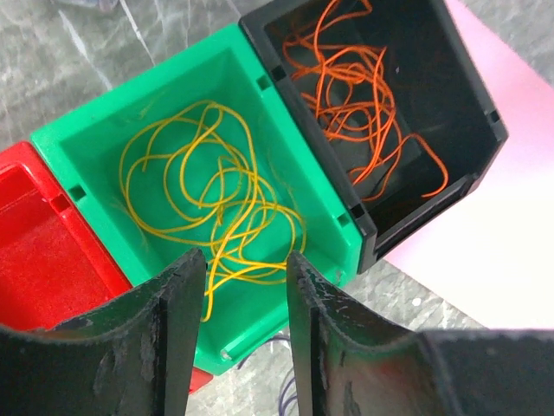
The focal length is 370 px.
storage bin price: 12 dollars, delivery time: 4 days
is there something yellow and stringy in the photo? yes, there is
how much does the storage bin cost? 12 dollars
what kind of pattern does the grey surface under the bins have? it has a mottled, stone-like pattern with pale streaks.
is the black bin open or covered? open at the top
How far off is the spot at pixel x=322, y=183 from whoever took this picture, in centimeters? 21.3cm
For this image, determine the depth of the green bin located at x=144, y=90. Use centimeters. 18.6cm
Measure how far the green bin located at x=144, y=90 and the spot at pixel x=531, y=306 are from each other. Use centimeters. 38.1cm
